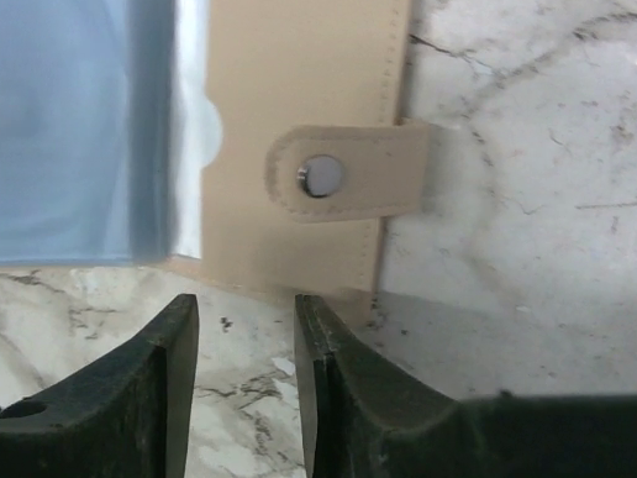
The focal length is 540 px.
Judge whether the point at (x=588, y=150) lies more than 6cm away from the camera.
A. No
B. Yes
B.
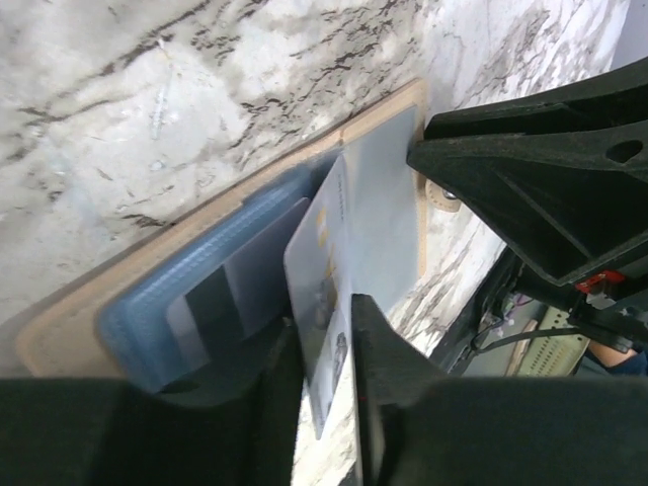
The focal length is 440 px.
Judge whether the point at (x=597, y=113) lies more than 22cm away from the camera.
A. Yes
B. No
B.
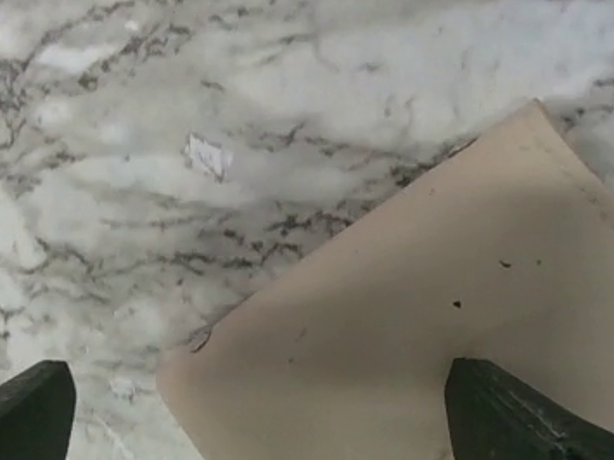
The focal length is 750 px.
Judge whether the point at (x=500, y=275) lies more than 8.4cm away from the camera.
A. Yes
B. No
A.
